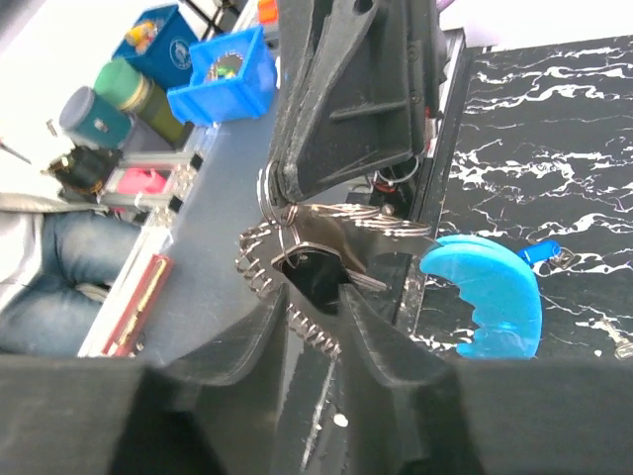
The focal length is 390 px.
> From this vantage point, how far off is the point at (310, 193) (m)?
0.134 m
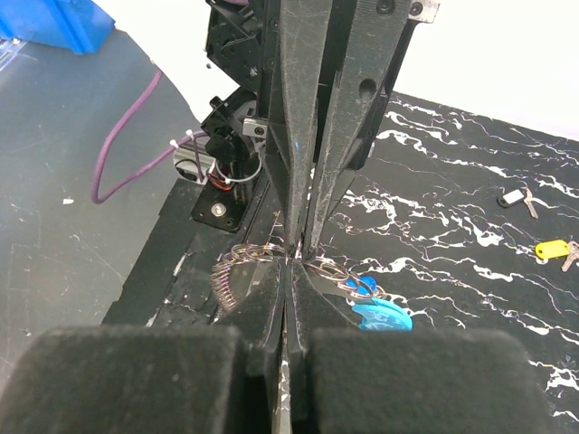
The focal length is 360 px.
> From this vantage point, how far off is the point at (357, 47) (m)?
0.150 m
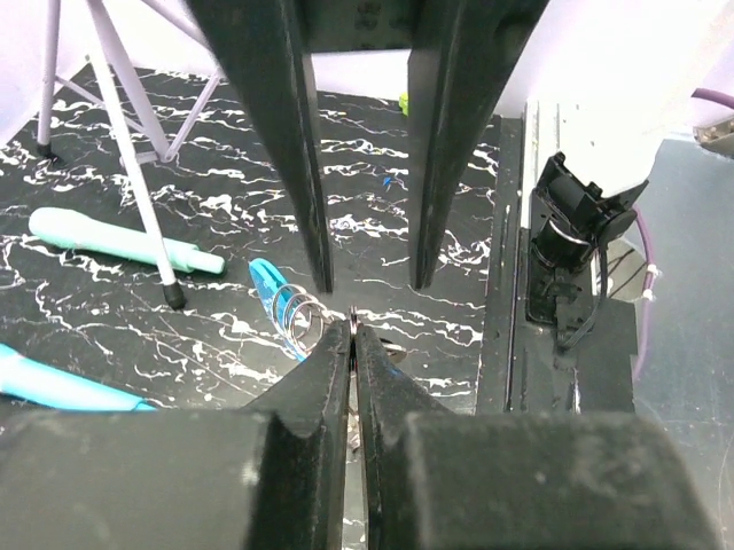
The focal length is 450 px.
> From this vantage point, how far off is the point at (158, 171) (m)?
0.615 m
